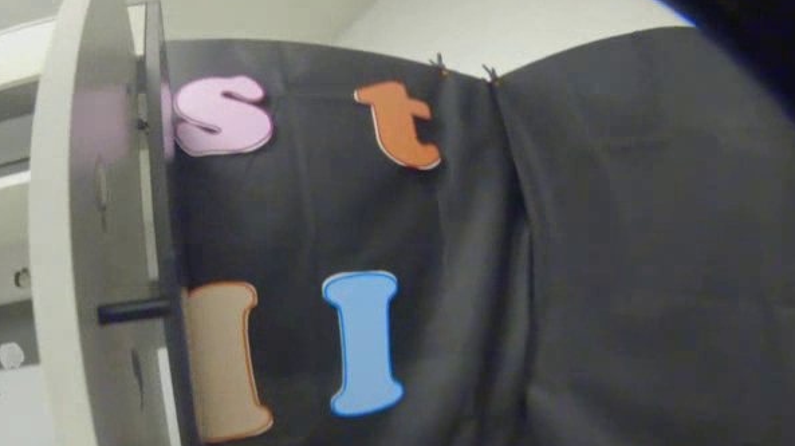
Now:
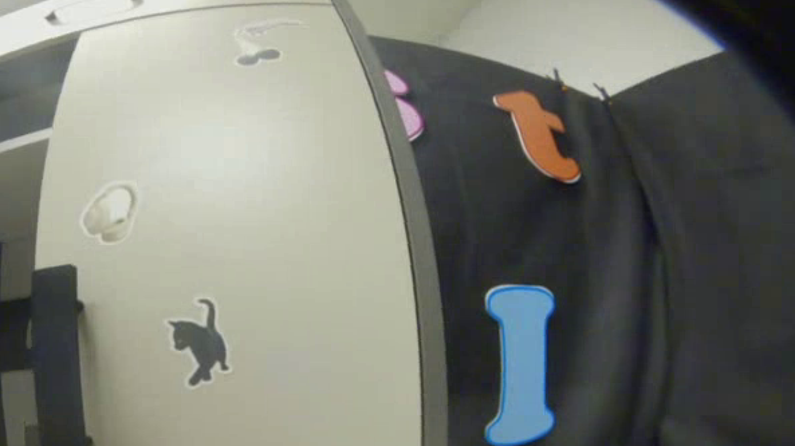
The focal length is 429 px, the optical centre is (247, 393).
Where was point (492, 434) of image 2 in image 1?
[337, 405]
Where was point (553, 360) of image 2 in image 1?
[398, 337]
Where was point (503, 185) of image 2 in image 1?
[350, 178]
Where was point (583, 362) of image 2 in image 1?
[432, 337]
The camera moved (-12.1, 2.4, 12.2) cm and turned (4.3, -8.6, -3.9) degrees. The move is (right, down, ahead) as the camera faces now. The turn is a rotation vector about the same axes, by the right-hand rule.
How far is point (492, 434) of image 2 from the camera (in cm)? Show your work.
Match in image 1: (337, 405)
Lens distortion: too large to triangulate
Depth by eye ≈ 60.4 cm
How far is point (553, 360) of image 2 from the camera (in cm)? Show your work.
Match in image 1: (398, 337)
Lens distortion: too large to triangulate
Depth by eye ≈ 58.6 cm
